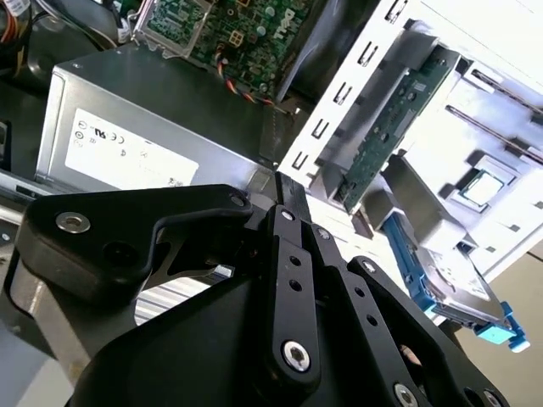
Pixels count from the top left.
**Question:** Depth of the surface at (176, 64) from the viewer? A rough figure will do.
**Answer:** 0.29 m

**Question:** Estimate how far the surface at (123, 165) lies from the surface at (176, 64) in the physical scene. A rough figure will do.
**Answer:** 0.12 m

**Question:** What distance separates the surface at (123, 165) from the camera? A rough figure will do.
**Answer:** 0.22 m

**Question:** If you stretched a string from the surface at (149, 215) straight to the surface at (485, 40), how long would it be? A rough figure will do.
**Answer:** 0.37 m

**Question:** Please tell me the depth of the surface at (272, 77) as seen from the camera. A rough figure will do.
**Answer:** 0.32 m

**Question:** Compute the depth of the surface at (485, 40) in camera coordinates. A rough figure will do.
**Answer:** 0.32 m

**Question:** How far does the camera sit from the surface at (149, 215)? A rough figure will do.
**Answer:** 0.08 m

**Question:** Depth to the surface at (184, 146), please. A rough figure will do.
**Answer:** 0.21 m

